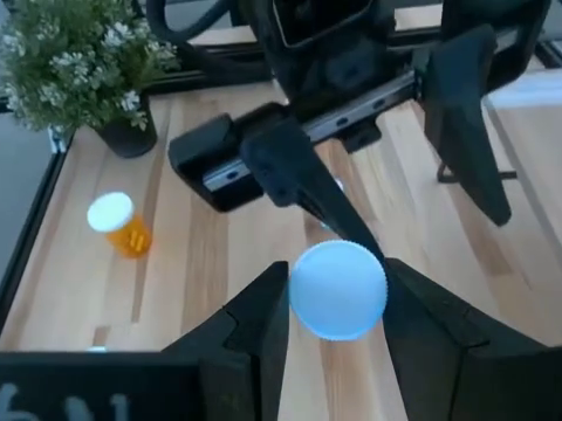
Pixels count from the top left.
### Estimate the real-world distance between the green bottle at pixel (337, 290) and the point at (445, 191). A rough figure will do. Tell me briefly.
Best guess: 39 centimetres.

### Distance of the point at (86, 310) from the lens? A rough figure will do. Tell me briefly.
Estimated at 40 centimetres.

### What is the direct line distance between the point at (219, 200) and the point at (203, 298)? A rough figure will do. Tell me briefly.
roughly 21 centimetres

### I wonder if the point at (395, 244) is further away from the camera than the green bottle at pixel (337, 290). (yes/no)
yes

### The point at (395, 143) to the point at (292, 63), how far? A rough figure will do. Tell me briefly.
Just about 35 centimetres.

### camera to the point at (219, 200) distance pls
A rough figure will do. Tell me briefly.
21 centimetres or so.

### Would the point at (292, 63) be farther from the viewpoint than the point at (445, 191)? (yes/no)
no

